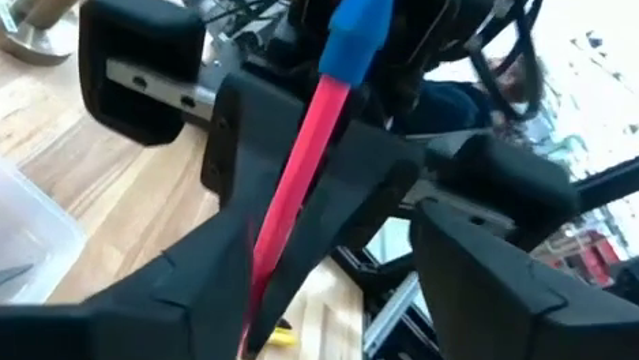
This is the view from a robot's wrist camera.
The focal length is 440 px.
**how much distance between gripper fingers and the blue cap
Round it. Don't use digits.**
five centimetres

